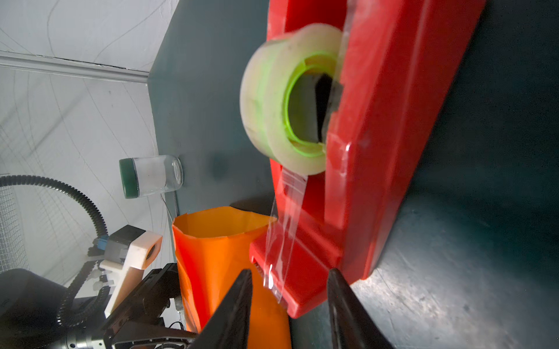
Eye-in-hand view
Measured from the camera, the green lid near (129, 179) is 0.417 m away.
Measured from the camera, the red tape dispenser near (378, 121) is 0.066 m away.
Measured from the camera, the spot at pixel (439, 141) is 0.101 m away.
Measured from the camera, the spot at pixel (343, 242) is 0.092 m away.
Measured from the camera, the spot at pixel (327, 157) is 0.074 m away.
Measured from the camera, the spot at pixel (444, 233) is 0.104 m away.
